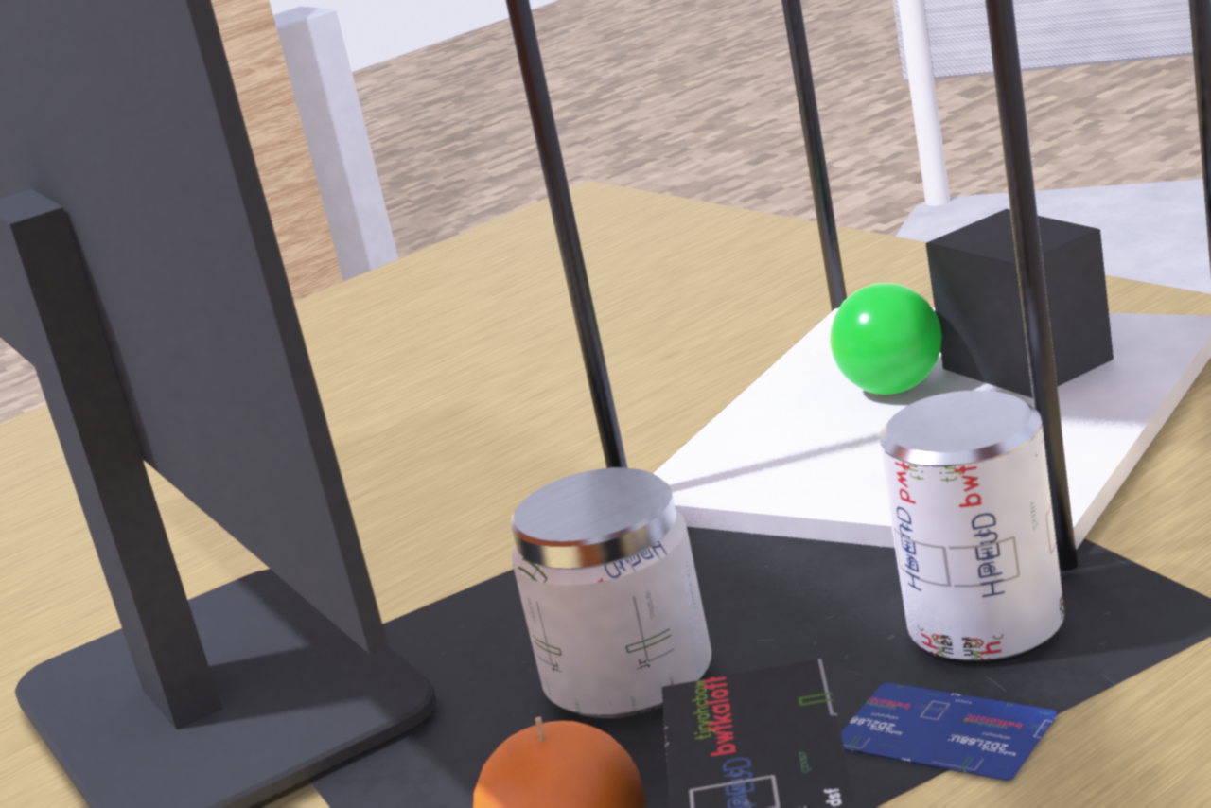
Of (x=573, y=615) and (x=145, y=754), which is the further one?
(x=145, y=754)

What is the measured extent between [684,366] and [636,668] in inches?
17.13

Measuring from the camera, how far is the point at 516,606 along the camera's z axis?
1.04 meters

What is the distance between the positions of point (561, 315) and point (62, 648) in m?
0.49

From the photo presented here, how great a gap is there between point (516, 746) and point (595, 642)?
0.371 feet

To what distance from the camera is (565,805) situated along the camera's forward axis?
0.77m

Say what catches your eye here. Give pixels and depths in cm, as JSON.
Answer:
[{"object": "box", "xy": [994, 305], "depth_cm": 112.1}, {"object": "ball", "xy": [886, 339], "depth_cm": 112.9}]

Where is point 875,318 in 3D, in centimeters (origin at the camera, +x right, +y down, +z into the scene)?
(15.8, -5.0, 113.3)

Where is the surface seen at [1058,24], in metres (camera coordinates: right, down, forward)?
(0.494, -0.414, 2.113)

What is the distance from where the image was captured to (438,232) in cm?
414.7

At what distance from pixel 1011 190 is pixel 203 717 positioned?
474 mm

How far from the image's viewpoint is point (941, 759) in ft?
2.75

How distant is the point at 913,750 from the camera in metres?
0.85

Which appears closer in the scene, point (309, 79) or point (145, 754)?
point (145, 754)

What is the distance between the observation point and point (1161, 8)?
2.07m

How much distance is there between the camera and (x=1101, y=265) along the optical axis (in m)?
1.13

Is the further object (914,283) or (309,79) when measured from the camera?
(309,79)

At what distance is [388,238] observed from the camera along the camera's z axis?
12.541 ft
